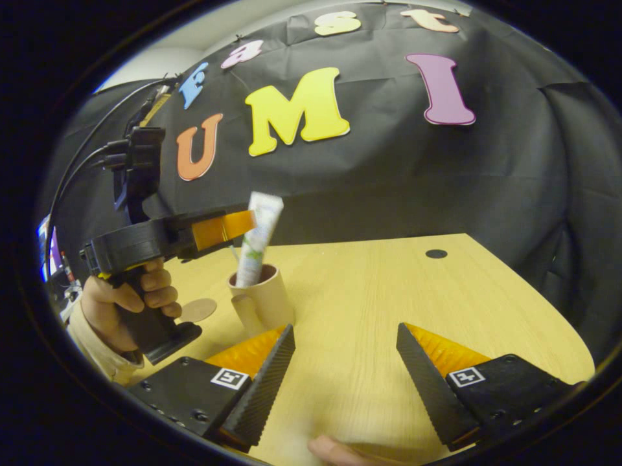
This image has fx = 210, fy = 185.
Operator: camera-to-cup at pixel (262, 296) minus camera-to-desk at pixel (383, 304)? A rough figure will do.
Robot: -2 inches.
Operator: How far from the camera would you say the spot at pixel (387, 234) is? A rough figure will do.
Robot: 23 inches.
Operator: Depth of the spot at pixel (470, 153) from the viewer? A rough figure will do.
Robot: 15 inches.
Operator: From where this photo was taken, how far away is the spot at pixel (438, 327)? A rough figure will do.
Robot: 8 inches.
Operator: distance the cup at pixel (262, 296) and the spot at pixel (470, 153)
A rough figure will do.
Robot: 24 inches.
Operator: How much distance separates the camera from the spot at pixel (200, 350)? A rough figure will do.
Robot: 10 inches.
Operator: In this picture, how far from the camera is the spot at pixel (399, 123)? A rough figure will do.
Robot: 17 inches.
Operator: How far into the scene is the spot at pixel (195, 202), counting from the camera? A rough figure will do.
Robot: 31 inches.
